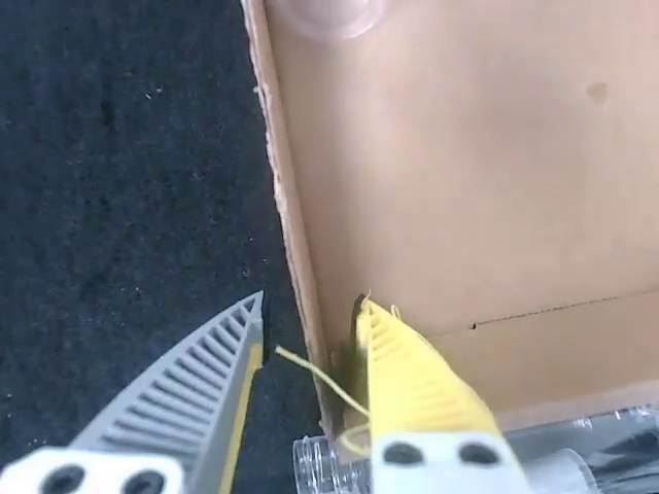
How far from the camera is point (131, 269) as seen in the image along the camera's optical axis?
5.92 inches

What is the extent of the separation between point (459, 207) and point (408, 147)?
0.03 m

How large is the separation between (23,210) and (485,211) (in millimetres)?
151

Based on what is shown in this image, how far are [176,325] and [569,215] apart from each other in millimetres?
138

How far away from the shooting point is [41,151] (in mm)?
147

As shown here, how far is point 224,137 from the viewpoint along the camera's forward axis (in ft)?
0.48

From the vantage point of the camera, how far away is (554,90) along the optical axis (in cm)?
15.8

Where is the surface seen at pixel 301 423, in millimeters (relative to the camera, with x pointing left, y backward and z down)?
(6, -158, 61)

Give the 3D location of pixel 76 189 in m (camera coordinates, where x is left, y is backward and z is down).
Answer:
(0.076, -0.148, -0.016)

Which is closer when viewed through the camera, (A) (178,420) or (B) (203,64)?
(A) (178,420)

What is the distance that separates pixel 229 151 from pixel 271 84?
25 millimetres

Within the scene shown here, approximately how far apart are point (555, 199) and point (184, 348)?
0.429 ft

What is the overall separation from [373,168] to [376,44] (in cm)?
4.0

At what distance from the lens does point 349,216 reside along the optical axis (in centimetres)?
16.0

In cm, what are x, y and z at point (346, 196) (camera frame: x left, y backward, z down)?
(-1.0, -16.0, -1.6)

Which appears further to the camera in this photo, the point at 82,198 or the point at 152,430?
the point at 82,198

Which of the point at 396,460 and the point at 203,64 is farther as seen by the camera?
the point at 203,64

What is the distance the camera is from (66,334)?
0.499 feet

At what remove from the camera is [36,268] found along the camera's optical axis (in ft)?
0.49

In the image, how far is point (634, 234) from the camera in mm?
164

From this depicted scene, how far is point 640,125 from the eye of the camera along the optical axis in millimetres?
160
